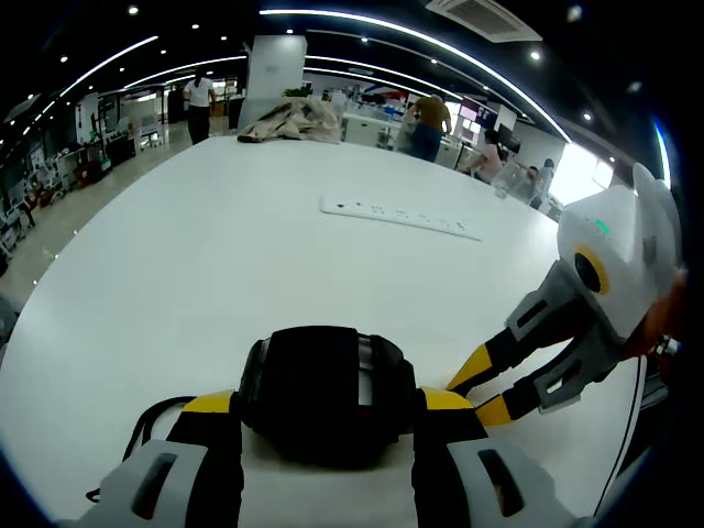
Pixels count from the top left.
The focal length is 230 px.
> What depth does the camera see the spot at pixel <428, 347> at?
Approximately 190 mm.
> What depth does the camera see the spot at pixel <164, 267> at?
Approximately 201 mm.
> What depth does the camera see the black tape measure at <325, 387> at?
Approximately 70 mm.
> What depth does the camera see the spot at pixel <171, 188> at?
Approximately 334 mm.
